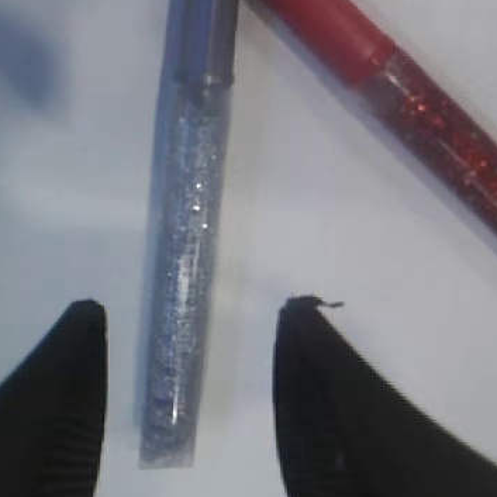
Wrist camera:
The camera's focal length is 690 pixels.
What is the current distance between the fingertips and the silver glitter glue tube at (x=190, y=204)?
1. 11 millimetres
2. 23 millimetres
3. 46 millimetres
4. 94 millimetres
3. 46 millimetres
